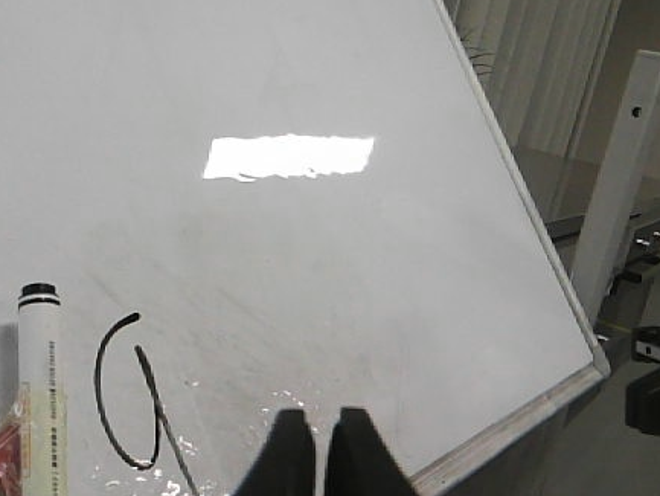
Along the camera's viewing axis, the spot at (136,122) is 40.5 centimetres out.
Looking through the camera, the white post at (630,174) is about 73.5 centimetres away.
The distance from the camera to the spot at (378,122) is 60.7 centimetres.
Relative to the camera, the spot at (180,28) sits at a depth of 46.5 centimetres.
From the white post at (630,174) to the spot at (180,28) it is 47.3 centimetres.
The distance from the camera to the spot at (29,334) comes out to 28.5 centimetres.
